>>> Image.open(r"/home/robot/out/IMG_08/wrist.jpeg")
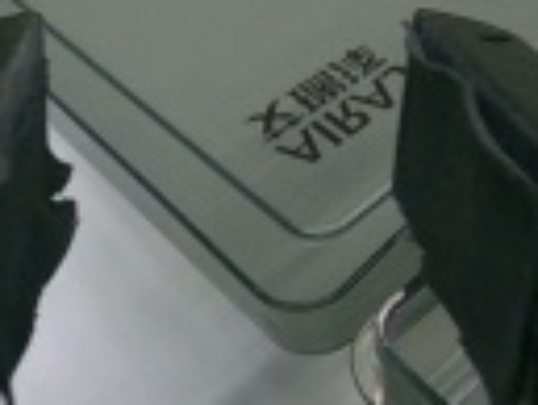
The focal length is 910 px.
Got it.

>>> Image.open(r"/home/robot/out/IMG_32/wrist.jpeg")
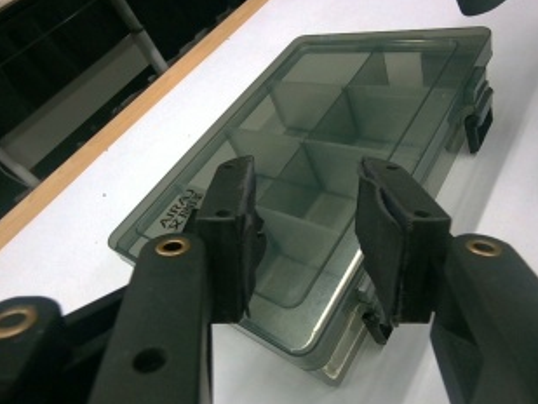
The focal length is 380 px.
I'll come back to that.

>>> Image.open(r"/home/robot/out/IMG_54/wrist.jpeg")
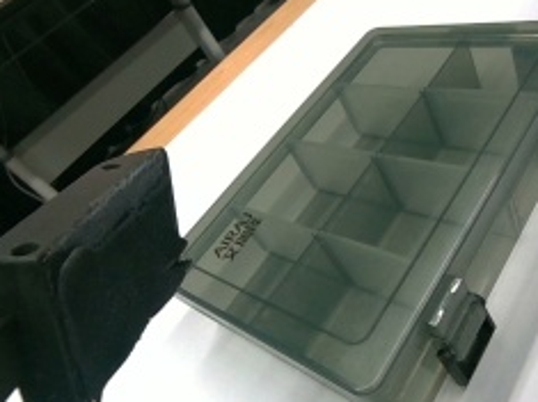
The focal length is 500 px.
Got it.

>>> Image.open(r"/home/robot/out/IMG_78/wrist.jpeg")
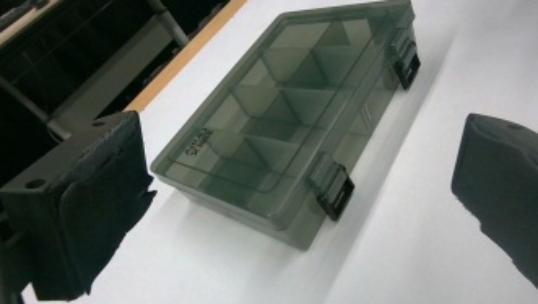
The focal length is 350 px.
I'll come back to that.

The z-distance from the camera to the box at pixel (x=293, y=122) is 28cm.
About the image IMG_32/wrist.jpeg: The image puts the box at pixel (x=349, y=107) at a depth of 23cm.
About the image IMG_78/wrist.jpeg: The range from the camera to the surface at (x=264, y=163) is 22cm.
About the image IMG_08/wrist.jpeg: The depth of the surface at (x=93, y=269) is 15cm.
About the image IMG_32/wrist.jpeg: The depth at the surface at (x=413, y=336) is 16cm.
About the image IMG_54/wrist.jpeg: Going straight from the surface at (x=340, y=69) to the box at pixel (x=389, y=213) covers 10cm.
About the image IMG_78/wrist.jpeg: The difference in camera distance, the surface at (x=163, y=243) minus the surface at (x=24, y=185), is 22cm.
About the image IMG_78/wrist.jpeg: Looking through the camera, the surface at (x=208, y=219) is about 27cm away.
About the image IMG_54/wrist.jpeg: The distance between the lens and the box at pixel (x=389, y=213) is 25cm.
